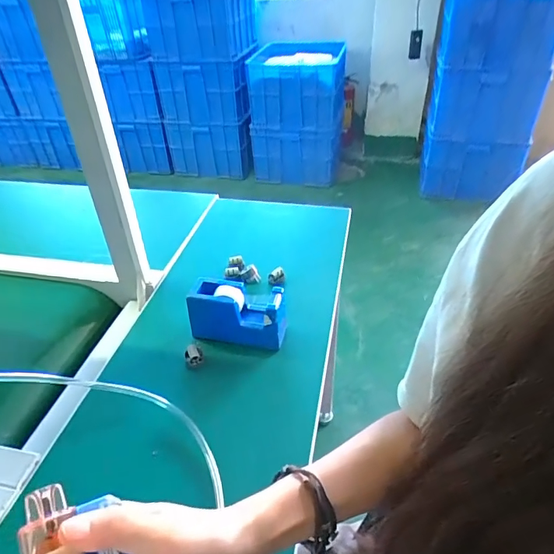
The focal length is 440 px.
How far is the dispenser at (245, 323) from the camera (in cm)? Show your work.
Endpoints: (186, 306), (286, 319)
Real span ~ 14.1 cm
Apparent span = sqrt((286 - 186)**2 + (319 - 306)**2) = 101 px
Distance from the camera = focal length * real span / apparent span = 440 * 14.1 / 101 = 61.4 cm
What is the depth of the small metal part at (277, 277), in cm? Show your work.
Endpoints: (278, 266), (278, 286)
Real span ~ 3.3 cm
Apparent span = 286 - 266 = 20 px
Distance from the camera = focal length * real span / apparent span = 440 * 3.3 / 20 = 72.6 cm
